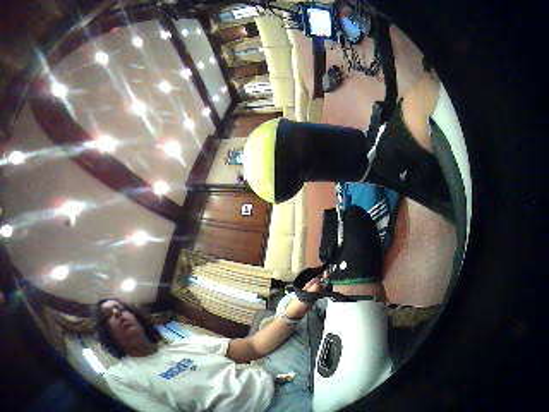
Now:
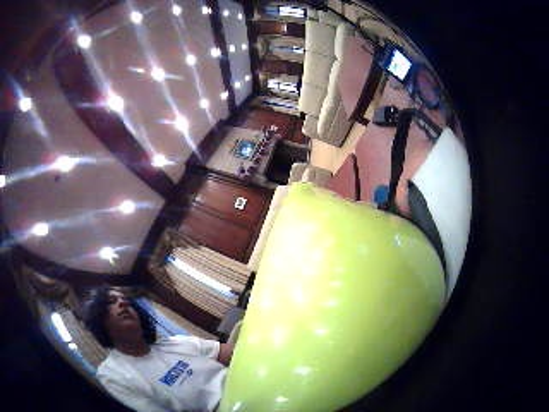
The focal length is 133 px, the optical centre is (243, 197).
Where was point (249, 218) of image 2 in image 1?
[258, 222]
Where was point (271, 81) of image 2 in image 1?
[246, 86]
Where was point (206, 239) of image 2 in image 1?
[222, 252]
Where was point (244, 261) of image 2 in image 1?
[261, 264]
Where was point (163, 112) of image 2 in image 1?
[152, 142]
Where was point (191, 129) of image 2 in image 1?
[183, 152]
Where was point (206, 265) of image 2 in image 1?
[227, 277]
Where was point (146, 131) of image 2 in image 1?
[140, 163]
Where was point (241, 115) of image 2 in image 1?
[226, 127]
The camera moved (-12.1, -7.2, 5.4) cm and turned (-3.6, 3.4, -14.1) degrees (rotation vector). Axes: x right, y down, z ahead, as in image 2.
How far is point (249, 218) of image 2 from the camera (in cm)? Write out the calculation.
Match in image 1: (258, 222)
Lens distortion: small
With the camera's turn undone = (258, 222) rotated by (3.6, -3.4, 14.1) degrees = (245, 215)
Parallax in x = 245 - 249 = -4 px, too small to triangulate
Depth by eye ≈ 368.5 cm
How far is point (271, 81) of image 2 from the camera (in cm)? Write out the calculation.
Match in image 1: (246, 86)
Lens distortion: too large to triangulate
Depth by eye ≈ 497.8 cm
